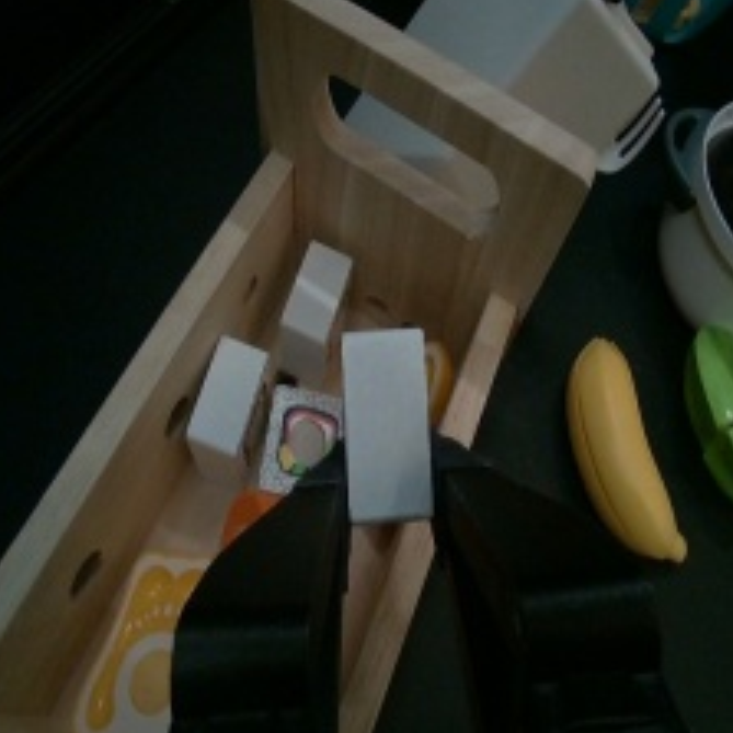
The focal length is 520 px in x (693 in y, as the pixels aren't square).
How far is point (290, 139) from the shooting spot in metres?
0.21

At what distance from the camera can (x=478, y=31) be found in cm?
21.4

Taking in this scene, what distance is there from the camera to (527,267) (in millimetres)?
187

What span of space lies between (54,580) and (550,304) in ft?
0.84

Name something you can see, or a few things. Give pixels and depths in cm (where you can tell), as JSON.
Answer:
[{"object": "banana", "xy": [619, 448], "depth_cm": 23.7}, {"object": "toolbox", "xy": [185, 448]}]

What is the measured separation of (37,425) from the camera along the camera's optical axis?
0.24 meters

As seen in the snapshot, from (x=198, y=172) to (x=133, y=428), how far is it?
169mm

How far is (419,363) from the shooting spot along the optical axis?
11.8 cm

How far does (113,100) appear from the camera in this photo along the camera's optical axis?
1.032ft

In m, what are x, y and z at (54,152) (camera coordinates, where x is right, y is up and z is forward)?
(-0.178, 0.091, 0.296)

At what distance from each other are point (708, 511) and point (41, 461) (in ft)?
1.08

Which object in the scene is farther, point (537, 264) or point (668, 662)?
point (668, 662)

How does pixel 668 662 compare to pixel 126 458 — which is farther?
pixel 668 662

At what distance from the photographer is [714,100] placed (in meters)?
0.38

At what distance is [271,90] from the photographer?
0.19 meters

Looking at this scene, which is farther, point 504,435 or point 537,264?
point 504,435

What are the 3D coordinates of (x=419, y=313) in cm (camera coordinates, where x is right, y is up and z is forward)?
(2.4, 1.8, 23.5)

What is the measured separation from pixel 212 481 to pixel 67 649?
0.221ft
